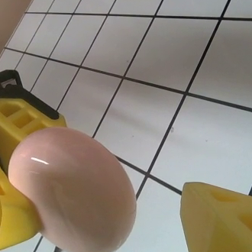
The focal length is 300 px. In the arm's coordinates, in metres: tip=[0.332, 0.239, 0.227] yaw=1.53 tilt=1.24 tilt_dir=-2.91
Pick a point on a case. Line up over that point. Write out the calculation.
Case: pixel (73, 191)
Where the gripper would land: (93, 201)
Error right in the image ≈ -0.005 m
Error up in the image ≈ 0.003 m
Image right, in the arm's axes = (cos(yaw), sin(yaw)) = (cos(1.53), sin(1.53)) = (0.041, 0.999)
Image up, in the arm's axes = (-sin(yaw), cos(yaw)) = (-0.999, 0.041)
Move = error right × image right + error up × image up = -0.005 × (0.041, 0.999) + 0.003 × (-0.999, 0.041) = (-0.003, -0.005) m
Goal = tip + move = (0.332, 0.239) + (-0.003, -0.005) = (0.329, 0.234) m
Length of the move = √((-0.003)² + (-0.005)²) = 0.006 m
Lined up before the move (within 0.02 m)? 0.006 < 0.02, so yes
